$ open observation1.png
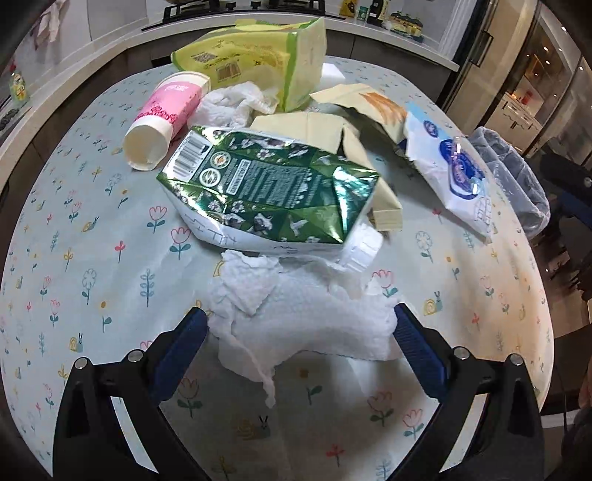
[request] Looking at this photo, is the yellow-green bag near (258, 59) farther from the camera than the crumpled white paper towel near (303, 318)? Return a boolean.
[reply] true
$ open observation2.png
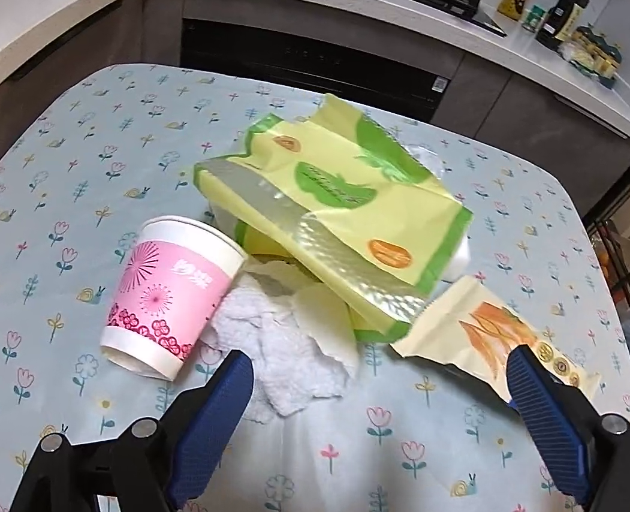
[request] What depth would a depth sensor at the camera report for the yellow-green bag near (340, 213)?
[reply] around 0.176m
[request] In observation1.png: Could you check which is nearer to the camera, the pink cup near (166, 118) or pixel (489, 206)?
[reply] the pink cup near (166, 118)
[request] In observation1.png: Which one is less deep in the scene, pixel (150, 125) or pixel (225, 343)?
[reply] pixel (225, 343)
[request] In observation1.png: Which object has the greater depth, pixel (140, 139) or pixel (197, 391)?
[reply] pixel (140, 139)
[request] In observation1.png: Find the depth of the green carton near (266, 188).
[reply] around 0.115m
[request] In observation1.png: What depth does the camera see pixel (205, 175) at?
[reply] around 0.120m
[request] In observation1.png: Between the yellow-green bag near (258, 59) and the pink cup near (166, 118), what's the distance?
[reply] around 0.105m
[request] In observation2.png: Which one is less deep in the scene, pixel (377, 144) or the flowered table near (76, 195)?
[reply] pixel (377, 144)
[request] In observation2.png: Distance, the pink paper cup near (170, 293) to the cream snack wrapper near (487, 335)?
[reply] around 0.198m
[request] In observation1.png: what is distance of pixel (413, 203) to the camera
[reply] around 0.176m
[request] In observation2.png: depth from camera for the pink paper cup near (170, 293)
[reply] around 0.182m
